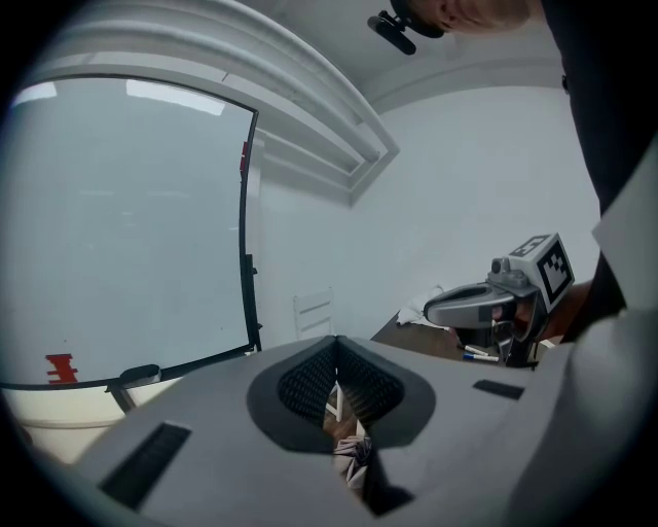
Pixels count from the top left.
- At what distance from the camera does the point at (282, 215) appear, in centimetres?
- About 93.0 cm.
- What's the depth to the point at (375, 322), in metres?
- About 1.357 m.
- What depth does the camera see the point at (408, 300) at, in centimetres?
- About 116.0 cm.
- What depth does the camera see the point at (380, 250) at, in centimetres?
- About 130.1 cm.
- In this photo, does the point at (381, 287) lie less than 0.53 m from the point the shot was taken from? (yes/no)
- No.
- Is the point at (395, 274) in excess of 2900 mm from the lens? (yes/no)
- No.
